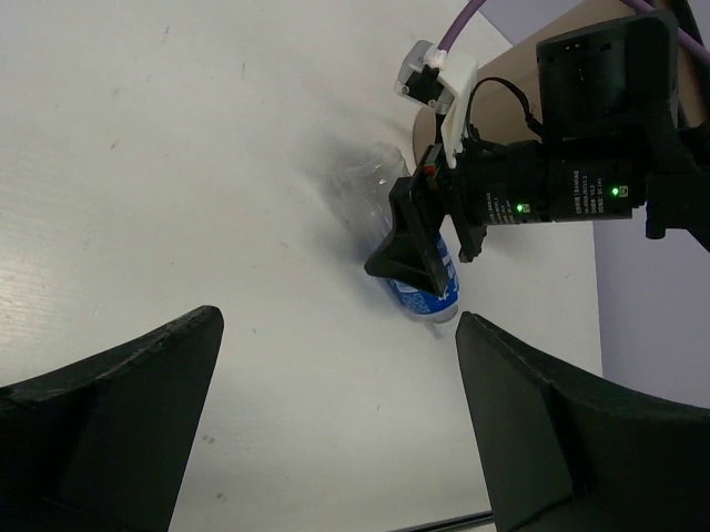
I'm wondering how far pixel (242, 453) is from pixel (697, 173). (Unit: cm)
33.4cm
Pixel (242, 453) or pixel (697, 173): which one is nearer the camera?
pixel (697, 173)
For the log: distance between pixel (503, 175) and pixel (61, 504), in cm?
28.7cm
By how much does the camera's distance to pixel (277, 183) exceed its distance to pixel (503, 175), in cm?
7.8cm
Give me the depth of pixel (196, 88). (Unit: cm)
33.6cm
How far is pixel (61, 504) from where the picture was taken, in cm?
7.1cm
